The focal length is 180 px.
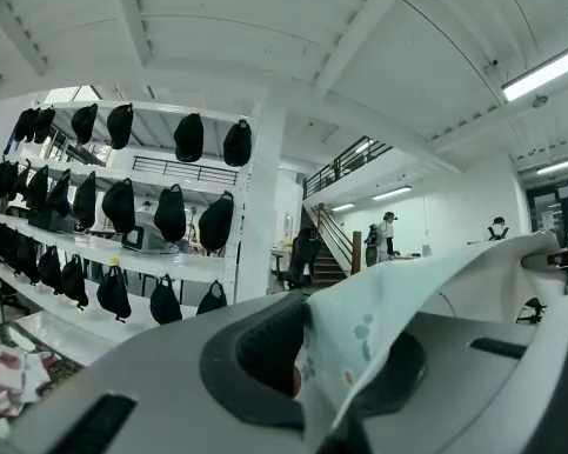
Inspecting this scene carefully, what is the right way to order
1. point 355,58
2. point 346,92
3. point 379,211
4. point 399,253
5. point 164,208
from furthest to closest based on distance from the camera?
point 379,211 > point 399,253 > point 346,92 > point 355,58 > point 164,208

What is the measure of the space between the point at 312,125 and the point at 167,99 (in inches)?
182.01

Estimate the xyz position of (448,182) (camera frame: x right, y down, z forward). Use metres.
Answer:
(3.301, -0.824, 2.633)

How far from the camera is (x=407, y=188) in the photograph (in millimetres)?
3167

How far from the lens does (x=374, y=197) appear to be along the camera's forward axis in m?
4.213

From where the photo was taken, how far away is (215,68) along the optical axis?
1.277 m

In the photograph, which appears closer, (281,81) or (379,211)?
(281,81)

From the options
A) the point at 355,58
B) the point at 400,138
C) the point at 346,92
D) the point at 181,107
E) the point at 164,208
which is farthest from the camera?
the point at 400,138

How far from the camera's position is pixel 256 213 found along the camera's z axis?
1.334 meters

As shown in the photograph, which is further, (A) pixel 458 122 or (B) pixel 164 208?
(A) pixel 458 122

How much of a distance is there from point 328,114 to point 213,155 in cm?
126.7

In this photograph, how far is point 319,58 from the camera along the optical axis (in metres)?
1.184

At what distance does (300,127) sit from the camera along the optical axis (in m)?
5.865

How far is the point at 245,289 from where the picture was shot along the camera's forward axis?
4.181 ft

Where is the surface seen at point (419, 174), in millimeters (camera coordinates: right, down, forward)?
(2963, -1110, 3143)

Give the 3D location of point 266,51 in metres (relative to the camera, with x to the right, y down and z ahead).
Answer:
(-0.208, -1.579, 1.173)

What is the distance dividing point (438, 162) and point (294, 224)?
280.2cm

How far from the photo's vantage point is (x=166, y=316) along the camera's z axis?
68.1 centimetres

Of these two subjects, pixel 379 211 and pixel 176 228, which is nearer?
pixel 176 228

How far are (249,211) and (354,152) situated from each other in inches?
159.90

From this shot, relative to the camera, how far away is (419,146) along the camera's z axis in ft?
6.278

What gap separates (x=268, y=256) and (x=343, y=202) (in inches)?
174.01

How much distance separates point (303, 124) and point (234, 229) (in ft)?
20.066
